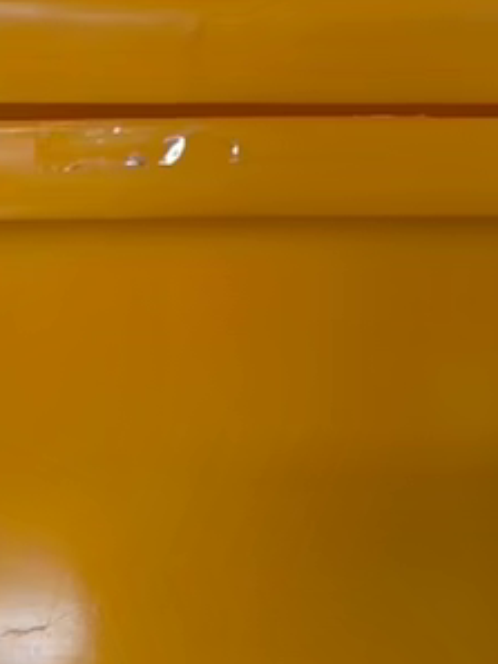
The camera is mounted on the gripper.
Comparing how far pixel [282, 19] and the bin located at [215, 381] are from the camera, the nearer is pixel [282, 19].
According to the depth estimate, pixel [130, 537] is 22.8 centimeters from the camera.
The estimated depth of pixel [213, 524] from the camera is 22.9 centimeters.
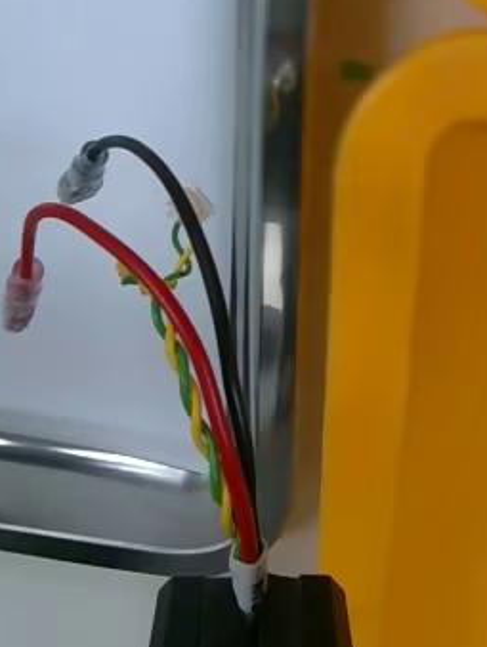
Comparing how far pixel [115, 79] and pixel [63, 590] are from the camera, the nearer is pixel [115, 79].
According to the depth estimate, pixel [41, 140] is 21.5 centimeters from the camera.
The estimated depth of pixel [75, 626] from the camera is 31.2 centimeters.
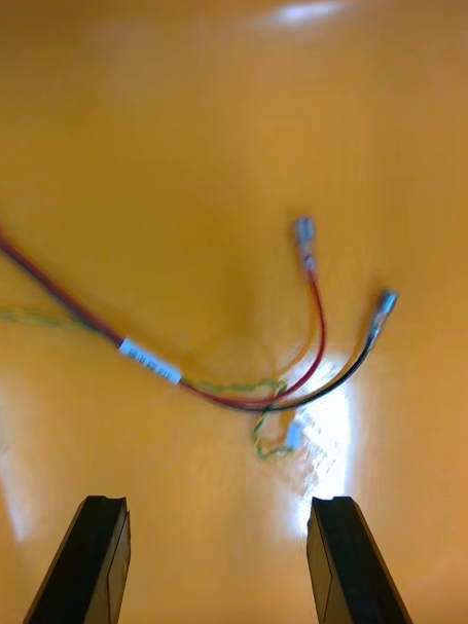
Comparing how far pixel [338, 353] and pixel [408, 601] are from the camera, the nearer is pixel [338, 353].
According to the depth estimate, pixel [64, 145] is 12.7 centimeters from the camera.
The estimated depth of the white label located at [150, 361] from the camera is 14.5 centimeters.
